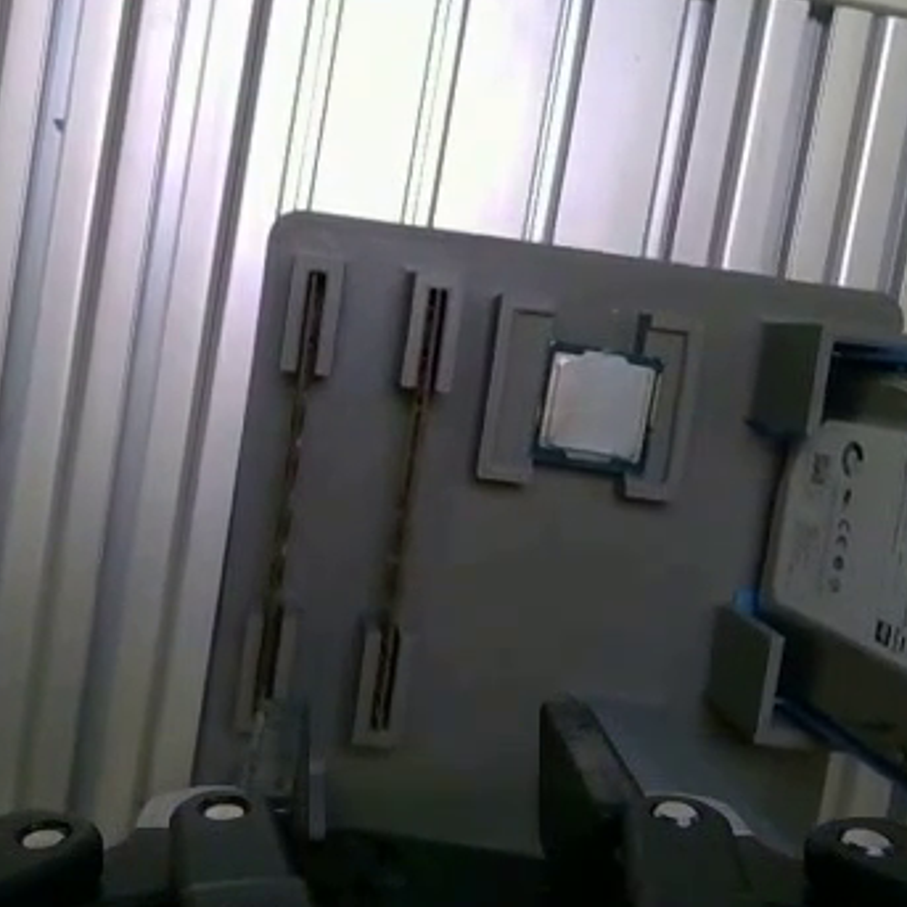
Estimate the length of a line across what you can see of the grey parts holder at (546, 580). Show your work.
True size ≈ 17.1 cm
Opposite edges: (237, 506), (758, 581)
Apparent size = √((758 − 237)² + (581 − 506)²) = 526 px
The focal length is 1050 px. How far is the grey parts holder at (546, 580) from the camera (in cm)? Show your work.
Depth = focal length × true size ÷ apparent size = 1050 × 17.1 ÷ 526 = 34.1 cm
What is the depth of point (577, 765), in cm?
12.5
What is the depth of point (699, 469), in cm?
33.5
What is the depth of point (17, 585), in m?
0.335
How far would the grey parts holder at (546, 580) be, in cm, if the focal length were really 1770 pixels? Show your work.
Depth = focal length × true size ÷ apparent size = 1770 × 17.1 ÷ 526 = 57.5 cm
